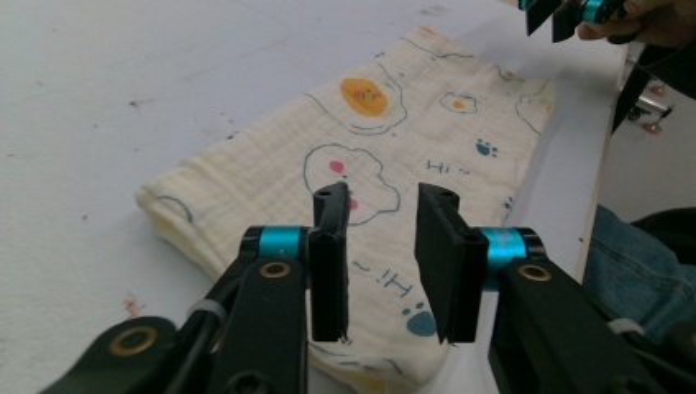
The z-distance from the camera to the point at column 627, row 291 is 285 millimeters.
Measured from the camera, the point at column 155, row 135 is 199 millimeters away.
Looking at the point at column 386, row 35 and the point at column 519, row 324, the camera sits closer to the point at column 519, row 324.
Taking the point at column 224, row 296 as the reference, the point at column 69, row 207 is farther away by 90 millimeters.
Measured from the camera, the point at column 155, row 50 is 265 millimeters away.
